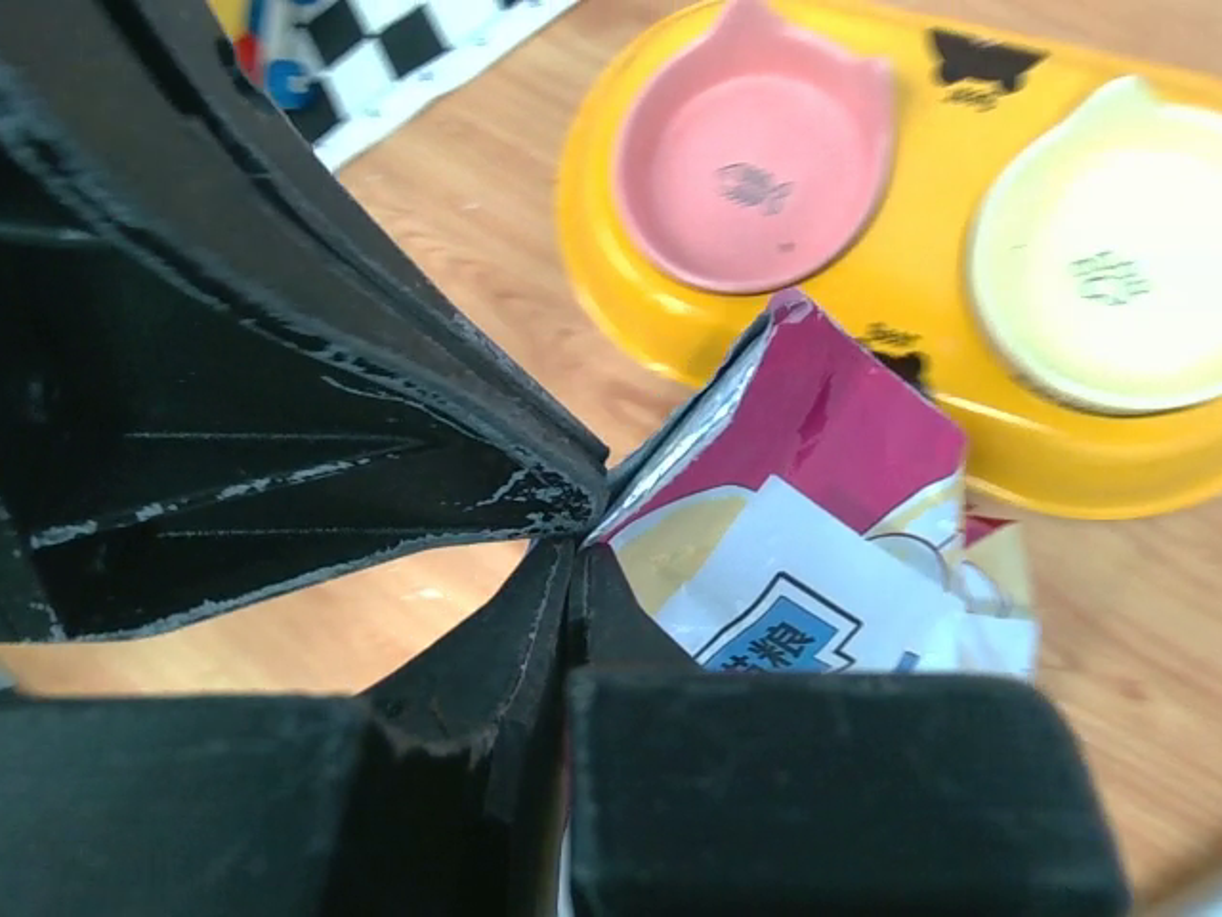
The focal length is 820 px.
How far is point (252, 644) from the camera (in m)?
0.487
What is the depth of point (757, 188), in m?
0.405
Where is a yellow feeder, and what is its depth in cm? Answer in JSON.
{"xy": [1129, 377], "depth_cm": 34.2}
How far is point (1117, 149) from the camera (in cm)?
35.5
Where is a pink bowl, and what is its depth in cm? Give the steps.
Position in the image: (758, 132)
Opposite edges: (637, 100), (871, 213)
Size in the image = sqrt((871 - 637)^2 + (213 - 100)^2) = 260 px
Real size: about 12.7 cm
Depth = focal length * real size / size in the image = 820 * 12.7 / 260 = 40.1 cm
